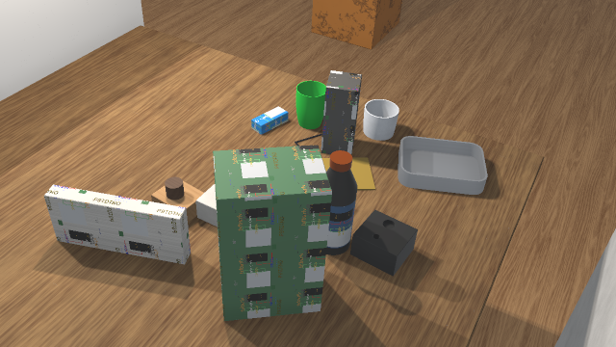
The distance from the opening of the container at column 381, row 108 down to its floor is 1.7 inches.
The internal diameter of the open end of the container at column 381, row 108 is 2.3 inches.
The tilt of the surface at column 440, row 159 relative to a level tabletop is 0°.
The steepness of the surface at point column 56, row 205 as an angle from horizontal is 90°.
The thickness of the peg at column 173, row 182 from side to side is 1.1 inches.
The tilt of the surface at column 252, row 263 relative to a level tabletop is 90°.
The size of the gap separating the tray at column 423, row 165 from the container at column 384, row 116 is 1.4 inches.
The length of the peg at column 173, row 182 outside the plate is 0.9 inches.
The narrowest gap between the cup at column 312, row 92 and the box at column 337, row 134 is 0.7 inches.
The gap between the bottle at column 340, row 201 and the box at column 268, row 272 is 1.1 inches.
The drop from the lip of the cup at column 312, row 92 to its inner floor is 2.9 inches.
